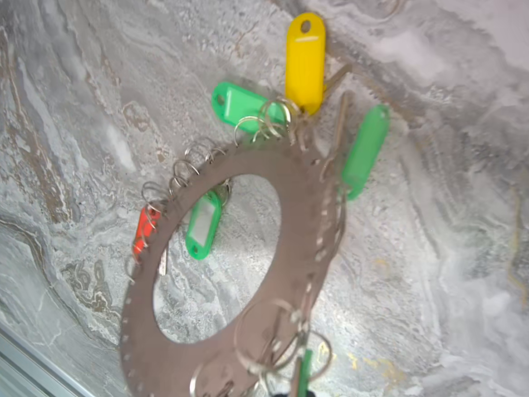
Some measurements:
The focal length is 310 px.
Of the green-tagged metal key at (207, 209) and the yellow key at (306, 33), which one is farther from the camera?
The green-tagged metal key.
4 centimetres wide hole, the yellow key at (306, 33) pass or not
Yes.
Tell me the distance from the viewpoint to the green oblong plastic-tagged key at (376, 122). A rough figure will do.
16 centimetres.
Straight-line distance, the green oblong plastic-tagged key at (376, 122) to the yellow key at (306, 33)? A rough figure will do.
6 centimetres.
